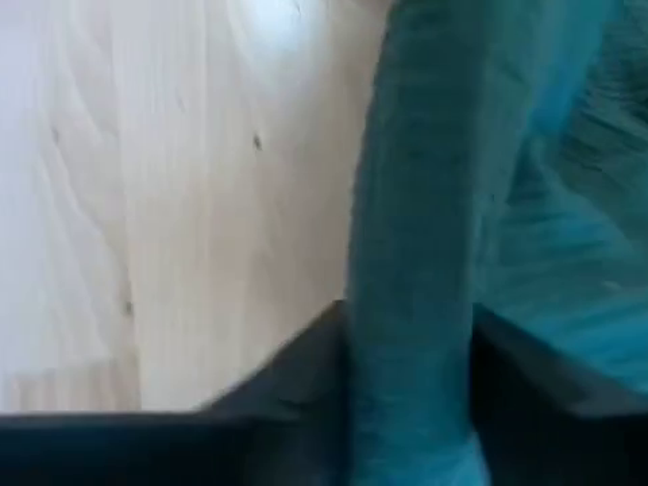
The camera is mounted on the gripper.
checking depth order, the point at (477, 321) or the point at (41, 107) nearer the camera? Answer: The point at (477, 321)
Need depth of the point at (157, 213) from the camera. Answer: 6.2 inches
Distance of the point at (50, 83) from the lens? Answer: 6.7 inches
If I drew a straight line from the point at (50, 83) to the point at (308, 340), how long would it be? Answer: 6.1 inches
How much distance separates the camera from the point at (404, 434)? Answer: 3.2 inches
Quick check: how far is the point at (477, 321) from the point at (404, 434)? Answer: 1.0 inches
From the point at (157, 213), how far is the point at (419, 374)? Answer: 4.5 inches
